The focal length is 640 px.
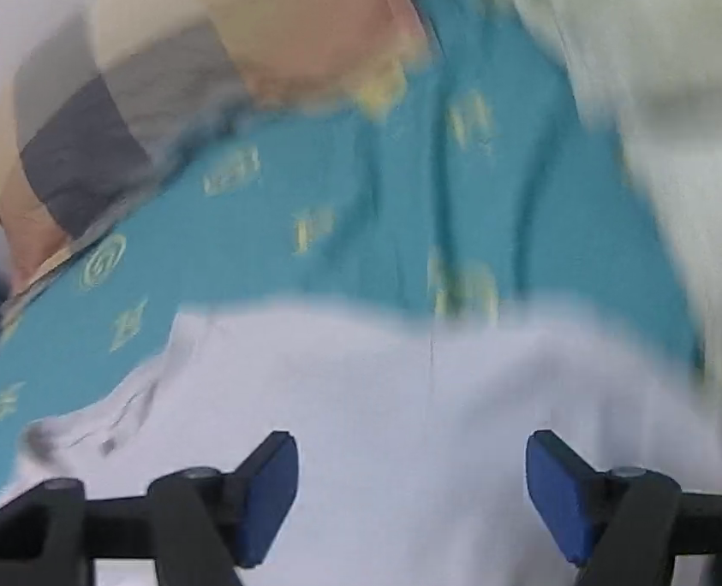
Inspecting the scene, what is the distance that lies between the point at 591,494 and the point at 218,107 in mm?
769

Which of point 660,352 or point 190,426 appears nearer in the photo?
point 660,352

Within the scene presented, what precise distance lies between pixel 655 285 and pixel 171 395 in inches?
12.20

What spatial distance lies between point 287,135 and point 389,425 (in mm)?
472

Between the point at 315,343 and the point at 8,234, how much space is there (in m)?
0.715

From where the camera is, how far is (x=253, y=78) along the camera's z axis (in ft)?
2.547

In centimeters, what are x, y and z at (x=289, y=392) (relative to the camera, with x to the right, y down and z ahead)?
(-4.1, 5.6, 35.7)

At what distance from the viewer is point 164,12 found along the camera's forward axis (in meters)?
0.808

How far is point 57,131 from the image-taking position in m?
0.817

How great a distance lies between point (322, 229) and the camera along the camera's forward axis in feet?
1.721

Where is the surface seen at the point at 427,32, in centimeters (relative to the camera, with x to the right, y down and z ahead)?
(7.5, -30.6, 70.1)

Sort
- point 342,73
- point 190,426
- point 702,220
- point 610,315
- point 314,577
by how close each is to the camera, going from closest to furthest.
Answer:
1. point 702,220
2. point 314,577
3. point 610,315
4. point 190,426
5. point 342,73

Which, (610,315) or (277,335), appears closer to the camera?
(610,315)

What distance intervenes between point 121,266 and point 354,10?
0.417 metres

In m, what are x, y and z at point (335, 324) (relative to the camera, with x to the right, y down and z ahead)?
(-0.016, 0.019, 0.395)

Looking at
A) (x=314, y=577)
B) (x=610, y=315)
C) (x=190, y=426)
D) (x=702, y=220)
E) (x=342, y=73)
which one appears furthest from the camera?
(x=342, y=73)

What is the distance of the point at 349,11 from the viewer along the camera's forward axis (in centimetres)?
74.2

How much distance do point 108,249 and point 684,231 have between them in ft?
2.291

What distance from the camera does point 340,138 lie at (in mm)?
645

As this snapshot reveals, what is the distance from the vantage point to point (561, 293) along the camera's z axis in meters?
0.341

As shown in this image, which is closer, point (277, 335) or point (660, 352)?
point (660, 352)

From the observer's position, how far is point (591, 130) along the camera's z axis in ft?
1.362

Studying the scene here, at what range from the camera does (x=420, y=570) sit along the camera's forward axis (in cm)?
24.4
